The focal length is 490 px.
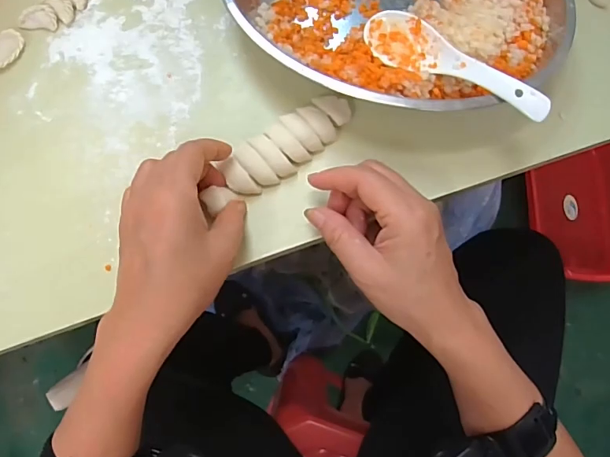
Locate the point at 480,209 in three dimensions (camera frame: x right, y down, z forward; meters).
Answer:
(0.355, -0.044, 0.936)

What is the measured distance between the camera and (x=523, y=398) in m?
0.282

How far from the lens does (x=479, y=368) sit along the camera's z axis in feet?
0.914

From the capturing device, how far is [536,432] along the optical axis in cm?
27.6

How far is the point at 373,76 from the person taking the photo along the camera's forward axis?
316 millimetres

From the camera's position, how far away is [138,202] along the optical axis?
26.5 cm

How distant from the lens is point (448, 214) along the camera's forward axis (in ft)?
2.835

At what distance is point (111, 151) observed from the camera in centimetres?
33.7

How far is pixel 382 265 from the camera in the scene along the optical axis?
27.7 centimetres

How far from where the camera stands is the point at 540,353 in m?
0.488

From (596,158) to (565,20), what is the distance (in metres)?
0.926

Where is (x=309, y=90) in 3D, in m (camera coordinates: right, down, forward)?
(0.006, -0.099, 0.341)

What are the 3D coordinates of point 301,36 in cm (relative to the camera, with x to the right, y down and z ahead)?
(0.2, -14.1, 33.8)
